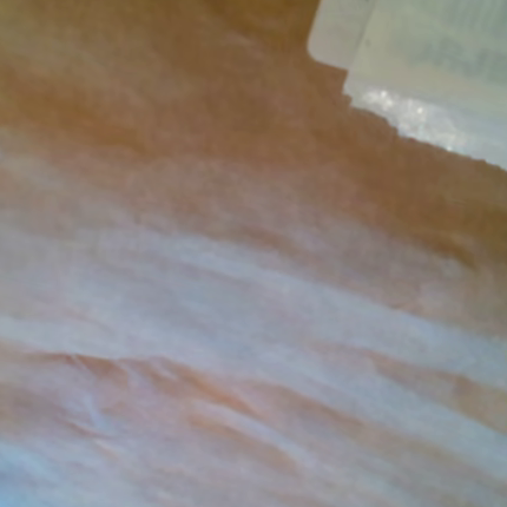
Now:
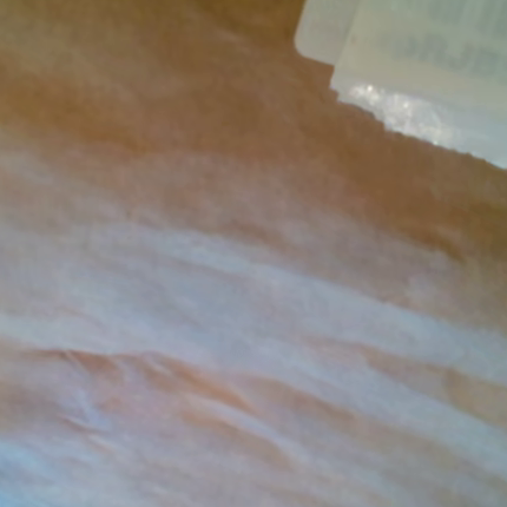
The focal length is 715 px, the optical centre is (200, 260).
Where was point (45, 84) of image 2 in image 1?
[54, 87]
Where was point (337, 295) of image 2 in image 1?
[347, 301]
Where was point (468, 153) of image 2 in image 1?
[482, 160]
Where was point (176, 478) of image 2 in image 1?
[181, 482]
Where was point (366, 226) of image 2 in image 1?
[377, 233]
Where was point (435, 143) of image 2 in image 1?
[449, 149]
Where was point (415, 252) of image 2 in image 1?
[427, 259]
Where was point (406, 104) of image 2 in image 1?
[420, 109]
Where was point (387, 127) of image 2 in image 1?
[400, 133]
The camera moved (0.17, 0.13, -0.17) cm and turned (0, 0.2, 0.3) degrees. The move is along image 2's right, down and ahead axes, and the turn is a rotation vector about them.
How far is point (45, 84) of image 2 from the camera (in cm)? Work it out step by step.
Match in image 1: (54, 87)
Lens distortion: small
With the camera's turn undone = (54, 87) rotated by (0, -0.2, -0.3) degrees = (50, 88)
Disparity in x = 50 - 45 = 5 px, too small to triangulate
Depth by eye: about 15.8 cm
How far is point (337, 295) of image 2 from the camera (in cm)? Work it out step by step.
Match in image 1: (347, 301)
Lens distortion: small
With the camera's turn undone = (347, 301) rotated by (0, -0.2, -0.3) degrees = (345, 300)
Disparity in x = 345 - 337 = 8 px, too small to triangulate
Depth by eye: about 18.3 cm
